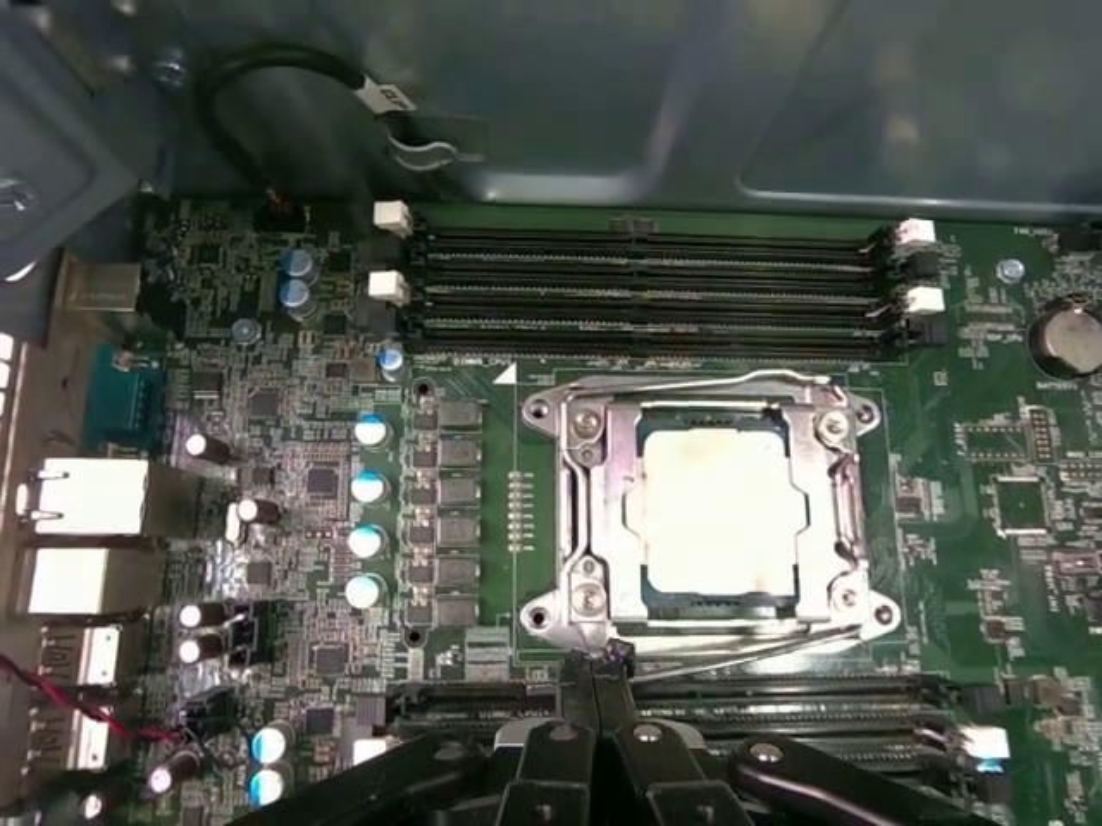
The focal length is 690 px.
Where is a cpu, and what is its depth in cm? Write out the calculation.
Location: (717, 517)
Opposite edges: (625, 511), (806, 511)
Apparent size = 806 - 625 = 181 px
Actual size ≈ 4.9 cm
Distance = focal length × actual size / apparent size = 690 × 4.9 / 181 = 18.7 cm
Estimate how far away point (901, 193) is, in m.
0.203
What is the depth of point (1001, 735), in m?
0.165
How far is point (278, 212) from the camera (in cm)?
19.6
